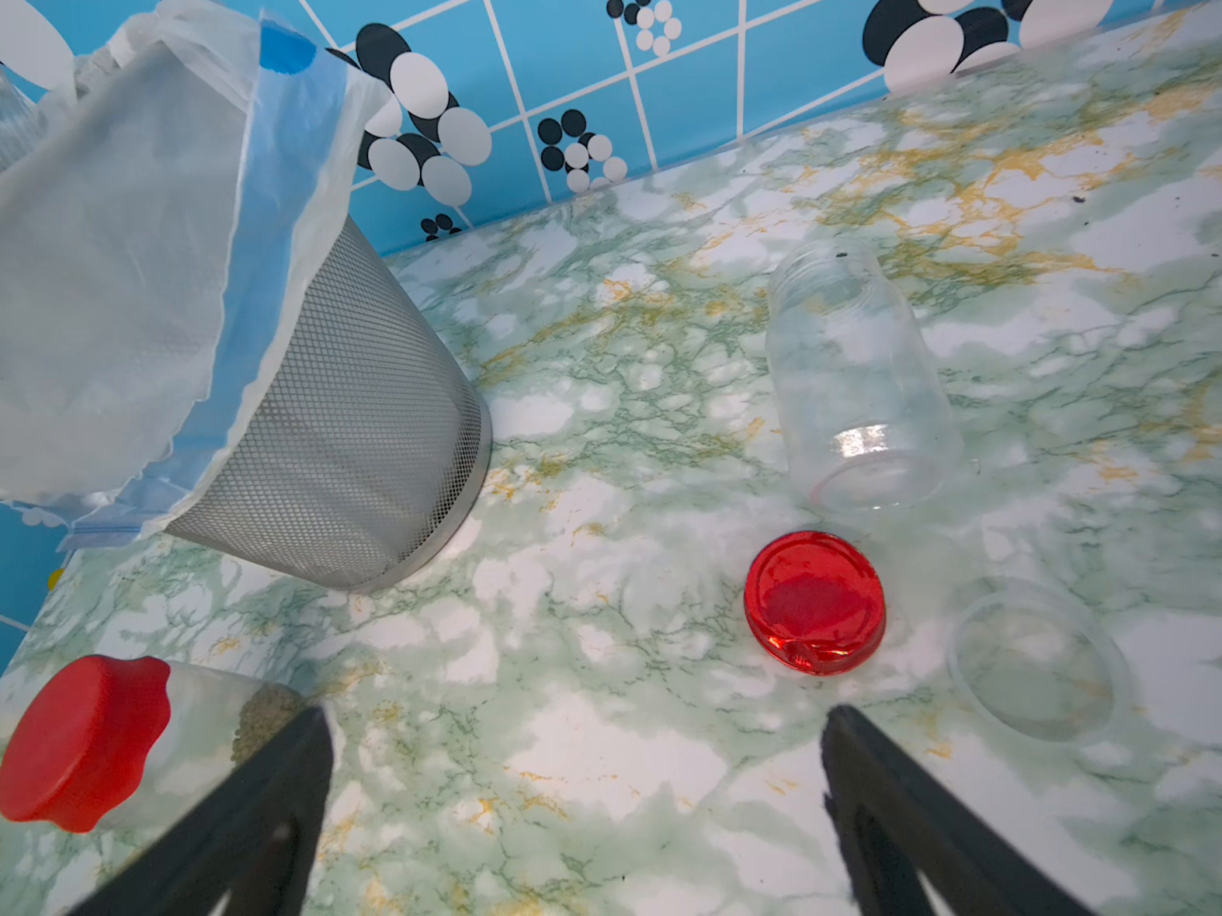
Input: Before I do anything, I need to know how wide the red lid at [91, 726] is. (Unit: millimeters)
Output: Best guess: 66 mm.
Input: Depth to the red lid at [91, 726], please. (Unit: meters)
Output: I'd estimate 0.233 m.
